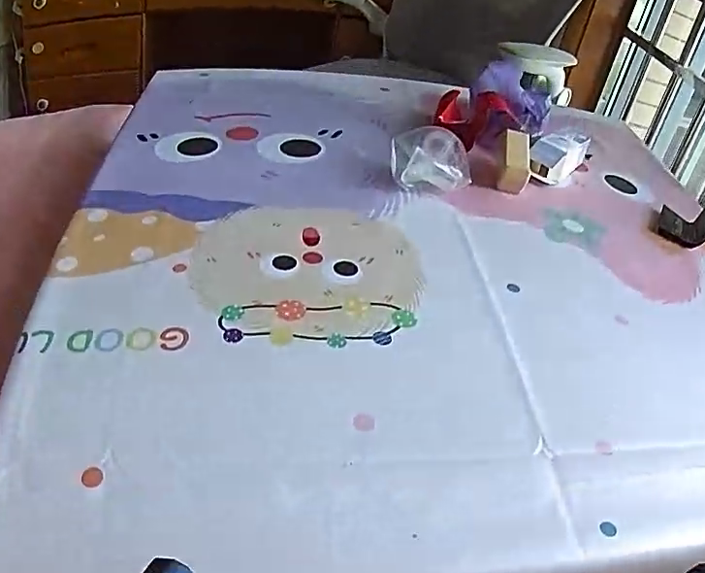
Query: Could you tell me how far apart the spot at (568, 302) and the spot at (563, 121) really are?
Result: ~459 millimetres
Query: How far is the spot at (224, 157) away from the spot at (21, 82)?
Result: ~1555 millimetres
Query: Camera-to-spot at (568, 302) range?
Result: ~519 millimetres
Query: For this image, determine the depth of the spot at (21, 82).
Result: ~1707 millimetres
Query: Please give distance of the spot at (309, 119) from the spot at (667, 455).
Result: ~560 millimetres
Query: is the camera less than 300 millimetres away from the spot at (667, 455)
Result: no
